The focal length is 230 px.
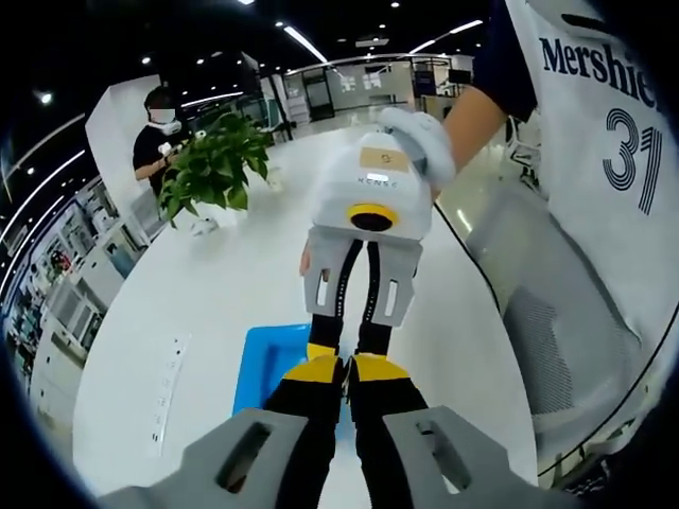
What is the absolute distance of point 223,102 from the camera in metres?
4.229

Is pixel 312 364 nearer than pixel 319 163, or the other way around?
pixel 312 364

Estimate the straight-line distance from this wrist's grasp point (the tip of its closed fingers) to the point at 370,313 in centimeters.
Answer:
4.6

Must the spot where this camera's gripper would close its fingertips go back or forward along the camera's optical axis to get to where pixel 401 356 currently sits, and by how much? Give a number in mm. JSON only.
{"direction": "forward", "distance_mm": 165}

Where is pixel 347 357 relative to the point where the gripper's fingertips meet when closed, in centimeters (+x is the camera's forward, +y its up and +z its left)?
(18.1, -8.9, -0.3)

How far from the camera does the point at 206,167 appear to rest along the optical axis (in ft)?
1.549

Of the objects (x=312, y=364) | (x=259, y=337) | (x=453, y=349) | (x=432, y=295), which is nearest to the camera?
(x=312, y=364)

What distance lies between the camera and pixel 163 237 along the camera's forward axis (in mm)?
791

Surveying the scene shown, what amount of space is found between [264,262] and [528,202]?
55.2cm

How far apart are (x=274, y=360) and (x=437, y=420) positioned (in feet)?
1.031

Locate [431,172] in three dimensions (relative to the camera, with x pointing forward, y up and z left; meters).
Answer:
(0.118, 0.049, -0.052)

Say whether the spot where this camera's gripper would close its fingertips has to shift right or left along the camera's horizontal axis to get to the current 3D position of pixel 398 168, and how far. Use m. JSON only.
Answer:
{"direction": "right", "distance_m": 0.024}

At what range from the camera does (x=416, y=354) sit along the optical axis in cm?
27.8

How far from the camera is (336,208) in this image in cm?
11.7

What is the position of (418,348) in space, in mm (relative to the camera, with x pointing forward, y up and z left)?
(285, -132, -107)

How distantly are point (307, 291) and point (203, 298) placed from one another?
417 millimetres

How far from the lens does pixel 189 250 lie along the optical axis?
0.623 m

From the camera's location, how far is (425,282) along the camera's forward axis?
36.8 cm

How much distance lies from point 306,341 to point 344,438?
0.152 m

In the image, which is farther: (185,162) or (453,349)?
(185,162)

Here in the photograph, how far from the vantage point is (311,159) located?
1.044 m

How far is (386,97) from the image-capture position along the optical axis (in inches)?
199.77

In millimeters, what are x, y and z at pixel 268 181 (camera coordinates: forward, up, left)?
(754, 268, 270)

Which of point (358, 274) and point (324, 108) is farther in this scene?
point (324, 108)

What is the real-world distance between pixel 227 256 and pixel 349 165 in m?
0.546

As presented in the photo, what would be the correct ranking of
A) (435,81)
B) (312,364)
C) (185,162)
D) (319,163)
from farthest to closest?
(435,81), (319,163), (185,162), (312,364)

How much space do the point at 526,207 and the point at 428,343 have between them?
0.281m
